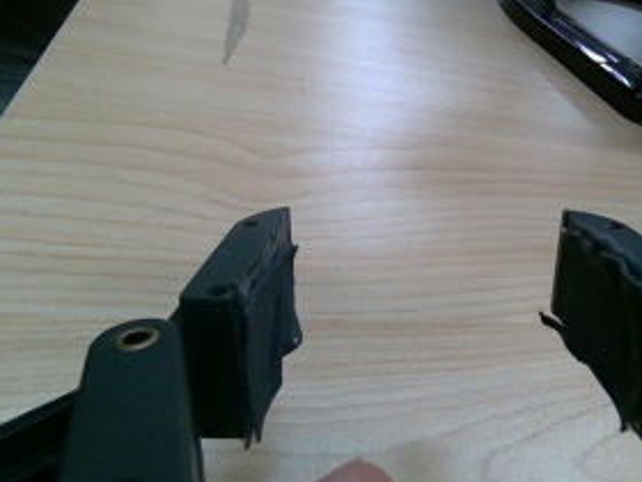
Query: How far does the camera sit from the spot at pixel 377,407?
A. 31.4cm
B. 49.2cm
C. 12.8cm
D. 20.1cm
Result: C. 12.8cm
Query: The spot at pixel 397,28 vs the spot at pixel 482,239: is the first one nearer the camera?
A. Yes
B. No
Result: B. No
Query: The spot at pixel 530,395 closer than the spot at pixel 636,251?
A. No
B. Yes
Result: A. No
